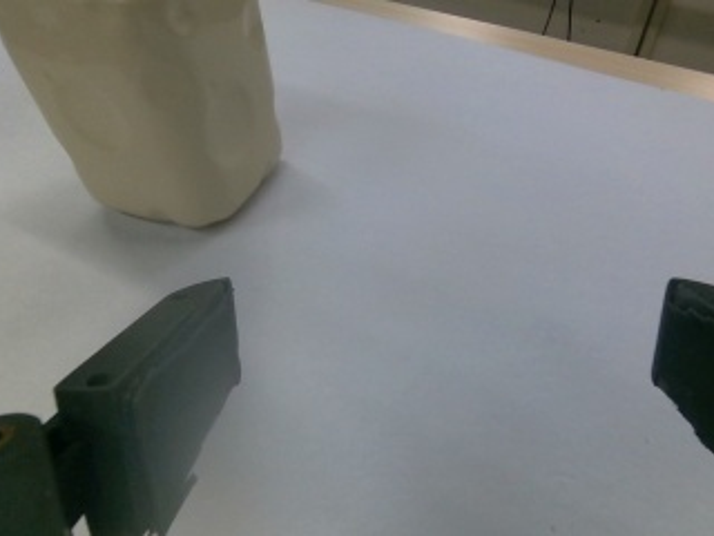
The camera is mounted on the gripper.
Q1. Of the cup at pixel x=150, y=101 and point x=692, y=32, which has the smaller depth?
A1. the cup at pixel x=150, y=101

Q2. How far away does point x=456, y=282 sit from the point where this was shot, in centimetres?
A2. 21.0 centimetres

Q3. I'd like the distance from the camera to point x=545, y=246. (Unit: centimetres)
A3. 22.2 centimetres

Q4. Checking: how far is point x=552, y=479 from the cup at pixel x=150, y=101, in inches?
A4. 7.6 inches

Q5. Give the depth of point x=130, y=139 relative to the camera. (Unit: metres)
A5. 0.202 metres

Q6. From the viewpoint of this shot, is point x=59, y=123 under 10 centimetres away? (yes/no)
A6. no

